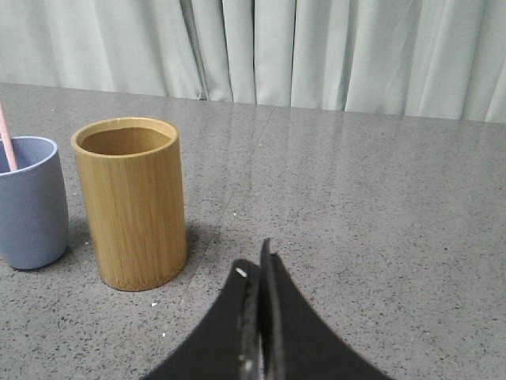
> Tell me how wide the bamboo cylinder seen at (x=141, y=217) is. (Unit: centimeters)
8 cm
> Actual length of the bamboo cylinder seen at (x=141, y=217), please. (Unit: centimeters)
15 cm
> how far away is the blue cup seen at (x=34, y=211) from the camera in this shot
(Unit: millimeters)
332 mm
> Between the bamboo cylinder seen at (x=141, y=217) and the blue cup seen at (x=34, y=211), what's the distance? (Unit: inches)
4 in
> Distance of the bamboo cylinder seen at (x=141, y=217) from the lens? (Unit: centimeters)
30 cm
